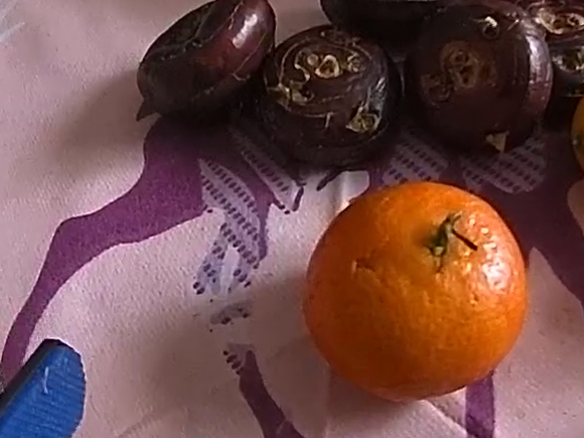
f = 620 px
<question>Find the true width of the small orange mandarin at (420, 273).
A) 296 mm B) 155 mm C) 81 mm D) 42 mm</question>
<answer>D</answer>
